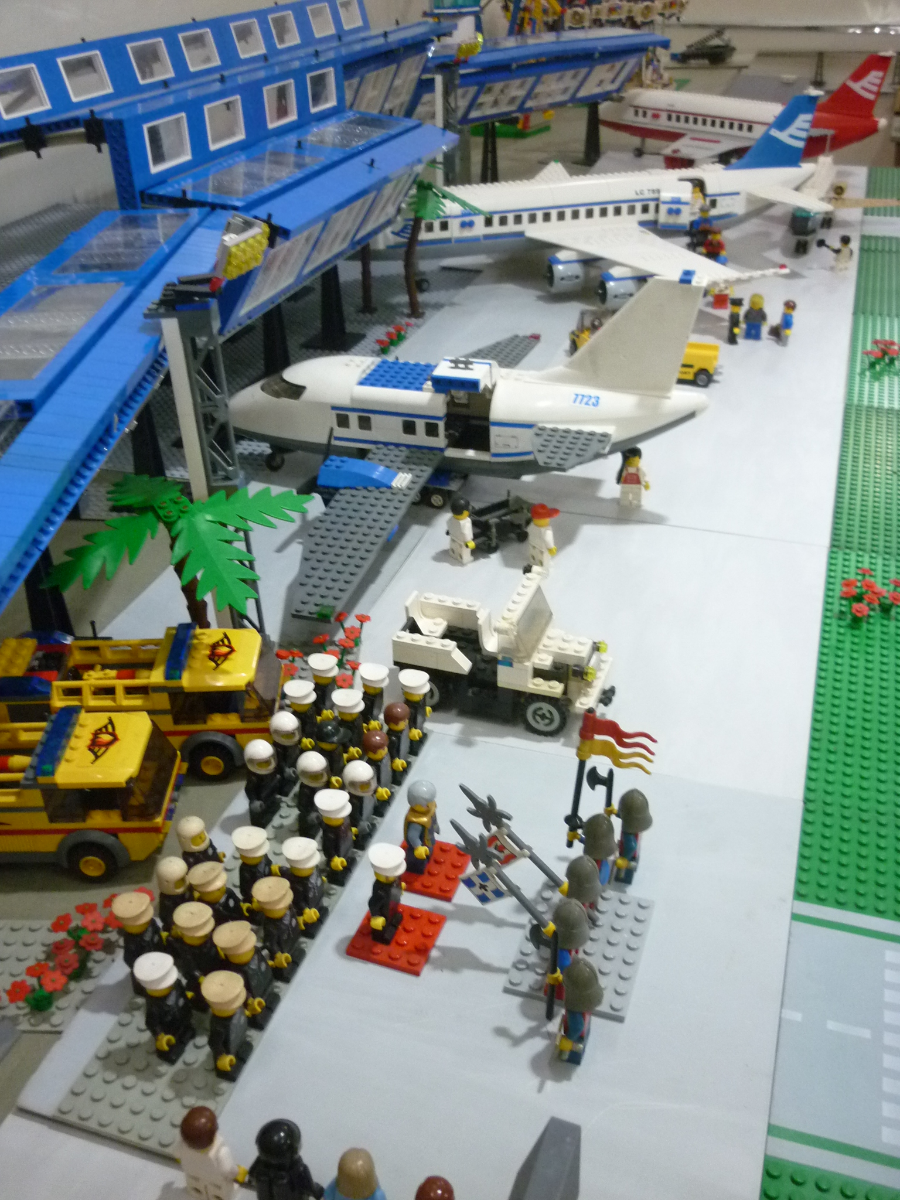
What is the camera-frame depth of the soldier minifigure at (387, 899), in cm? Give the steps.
Edges: (386, 843), (386, 944)
True size parallel to the image plane ≈ 4.1 cm
Size in pixels = 944 - 843 = 101 px
Focal length ≈ 1140 px
Depth = focal length · true size / size in pixels = 1140 · 4.1 / 101 = 46.3 cm
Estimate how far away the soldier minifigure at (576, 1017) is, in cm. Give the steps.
Edges: (584, 958), (576, 1064)
True size parallel to the image plane ≈ 3.9 cm
Size in pixels = √((584 - 576)² + (1064 - 958)²) = 106 px
Depth = focal length · true size / size in pixels = 1140 · 3.9 / 106 = 41.9 cm
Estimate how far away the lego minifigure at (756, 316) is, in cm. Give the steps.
Edges: (755, 293), (755, 339)
True size parallel to the image plane ≈ 4.4 cm
Size in pixels = 339 - 293 = 46 px
Depth = focal length · true size / size in pixels = 1140 · 4.4 / 46 = 109.0 cm
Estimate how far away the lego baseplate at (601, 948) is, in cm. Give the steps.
Edges: (629, 894), (597, 1014)
True size parallel to the image plane ≈ 5.1 cm
Size in pixels = √((629 - 597)² + (1014 - 894)²) = 124 px
Depth = focal length · true size / size in pixels = 1140 · 5.1 / 124 = 46.9 cm
